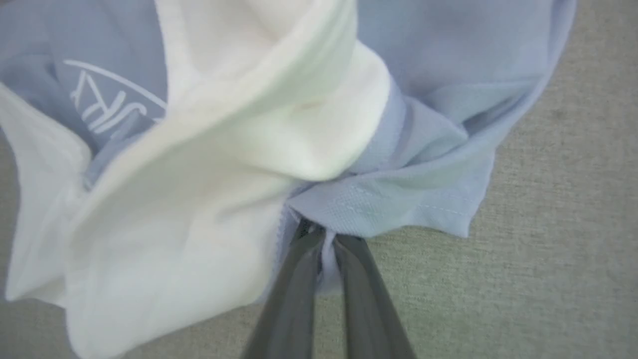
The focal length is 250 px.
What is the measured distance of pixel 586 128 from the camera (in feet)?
0.333

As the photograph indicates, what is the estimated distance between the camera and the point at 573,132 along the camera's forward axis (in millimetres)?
102

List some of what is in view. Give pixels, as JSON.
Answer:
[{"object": "garment", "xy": [438, 164]}, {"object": "white collar", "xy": [239, 149]}]

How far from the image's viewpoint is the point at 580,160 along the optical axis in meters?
0.102

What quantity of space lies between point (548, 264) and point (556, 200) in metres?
0.028

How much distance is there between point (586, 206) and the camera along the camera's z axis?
0.331ft

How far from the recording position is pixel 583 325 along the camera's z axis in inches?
3.88

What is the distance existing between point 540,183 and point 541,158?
0.011m

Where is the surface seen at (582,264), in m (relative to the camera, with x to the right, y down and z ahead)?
(0.114, 0.037, 0.100)

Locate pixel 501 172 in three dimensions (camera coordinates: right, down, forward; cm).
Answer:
(8.0, -0.2, 10.7)

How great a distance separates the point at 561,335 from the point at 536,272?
0.030 m

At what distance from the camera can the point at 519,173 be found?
10.5 cm

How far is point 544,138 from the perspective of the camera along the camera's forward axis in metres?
0.105

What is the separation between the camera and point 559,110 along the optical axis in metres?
0.104

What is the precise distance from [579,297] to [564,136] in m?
0.070
